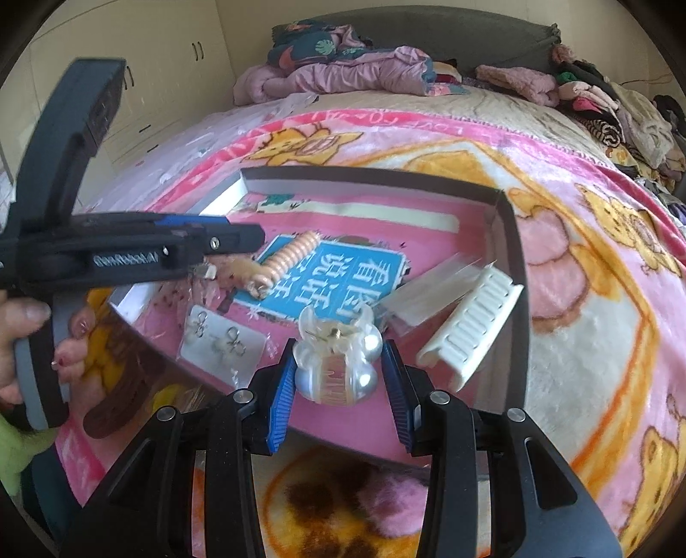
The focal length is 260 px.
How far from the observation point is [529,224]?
218 mm

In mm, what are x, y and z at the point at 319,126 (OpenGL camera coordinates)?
(-43, 323, -479)

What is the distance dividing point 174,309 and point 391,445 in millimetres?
190

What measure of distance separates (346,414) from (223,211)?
26.4 cm

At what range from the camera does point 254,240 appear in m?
0.150

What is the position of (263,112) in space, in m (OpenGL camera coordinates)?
(-0.290, 0.640, -0.814)

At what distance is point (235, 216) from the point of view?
28.2cm

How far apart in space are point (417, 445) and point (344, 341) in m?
0.050

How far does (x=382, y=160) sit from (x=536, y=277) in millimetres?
252

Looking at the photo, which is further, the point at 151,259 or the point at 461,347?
the point at 461,347

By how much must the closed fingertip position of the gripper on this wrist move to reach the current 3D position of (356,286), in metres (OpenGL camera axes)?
(0.010, 0.033, -0.059)

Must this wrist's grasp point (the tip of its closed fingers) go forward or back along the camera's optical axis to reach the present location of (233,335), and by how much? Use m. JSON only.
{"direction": "forward", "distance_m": 0.024}

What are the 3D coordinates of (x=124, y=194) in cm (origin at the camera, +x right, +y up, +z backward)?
(-60.3, 24.5, -52.0)

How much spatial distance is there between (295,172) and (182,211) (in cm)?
18.7

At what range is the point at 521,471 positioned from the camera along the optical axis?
4.2 cm

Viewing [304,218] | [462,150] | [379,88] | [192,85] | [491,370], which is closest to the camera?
[491,370]

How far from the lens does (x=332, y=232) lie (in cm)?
23.7

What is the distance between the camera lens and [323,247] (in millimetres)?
223

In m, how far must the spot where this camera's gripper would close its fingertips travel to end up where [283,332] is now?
0.056

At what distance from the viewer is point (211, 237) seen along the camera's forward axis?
0.393ft

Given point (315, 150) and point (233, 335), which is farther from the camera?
point (315, 150)

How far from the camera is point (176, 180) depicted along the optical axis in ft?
1.446

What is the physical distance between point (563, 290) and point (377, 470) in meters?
0.195

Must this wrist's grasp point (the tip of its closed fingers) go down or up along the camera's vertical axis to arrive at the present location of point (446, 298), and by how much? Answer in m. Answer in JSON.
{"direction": "up", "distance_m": 0.027}

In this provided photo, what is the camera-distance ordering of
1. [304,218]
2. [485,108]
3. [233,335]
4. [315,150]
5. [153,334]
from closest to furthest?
[233,335] → [153,334] → [304,218] → [315,150] → [485,108]

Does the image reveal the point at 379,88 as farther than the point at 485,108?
Yes

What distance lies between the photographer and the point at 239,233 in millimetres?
139
